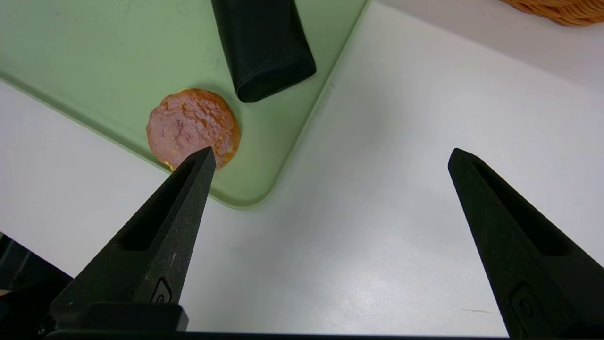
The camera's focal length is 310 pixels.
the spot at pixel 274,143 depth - 28.0 cm
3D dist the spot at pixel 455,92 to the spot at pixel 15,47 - 44.2 cm
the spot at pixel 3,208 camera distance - 31.5 cm
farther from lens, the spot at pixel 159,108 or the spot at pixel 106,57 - the spot at pixel 106,57
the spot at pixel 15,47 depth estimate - 31.9 cm
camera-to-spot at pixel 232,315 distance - 27.9 cm
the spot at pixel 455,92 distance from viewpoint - 26.5 cm
